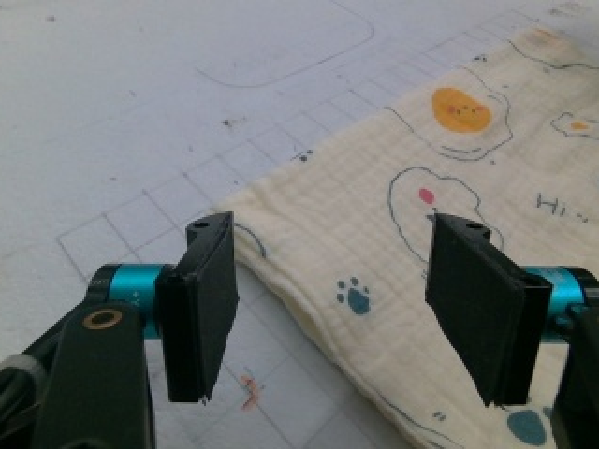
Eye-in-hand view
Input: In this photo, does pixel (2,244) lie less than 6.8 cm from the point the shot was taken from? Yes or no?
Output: No.
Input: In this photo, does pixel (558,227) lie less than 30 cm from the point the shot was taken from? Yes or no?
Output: Yes.
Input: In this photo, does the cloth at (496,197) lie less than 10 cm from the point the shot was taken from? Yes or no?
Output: No.
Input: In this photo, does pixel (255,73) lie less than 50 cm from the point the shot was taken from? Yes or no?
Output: Yes.
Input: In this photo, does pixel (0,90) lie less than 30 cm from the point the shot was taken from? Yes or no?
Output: Yes.
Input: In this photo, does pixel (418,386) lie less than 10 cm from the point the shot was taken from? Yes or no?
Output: No.
